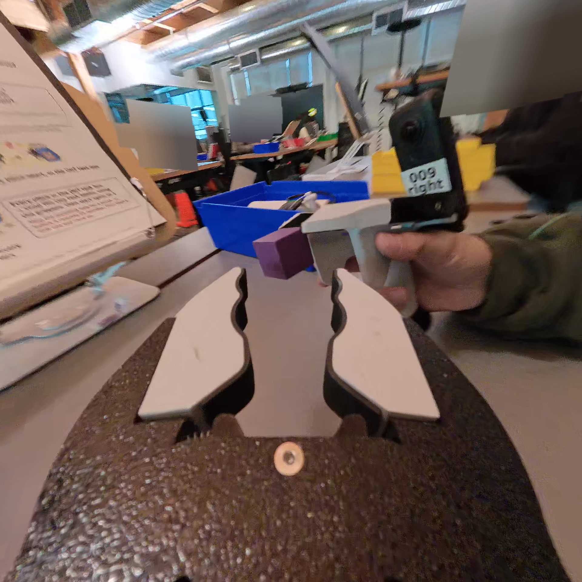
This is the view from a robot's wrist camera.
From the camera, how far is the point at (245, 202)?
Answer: 0.592m
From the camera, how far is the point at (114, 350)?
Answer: 0.298m
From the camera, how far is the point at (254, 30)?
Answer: 4.940m
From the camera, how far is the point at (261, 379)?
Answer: 0.236m
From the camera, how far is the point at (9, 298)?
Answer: 0.218m
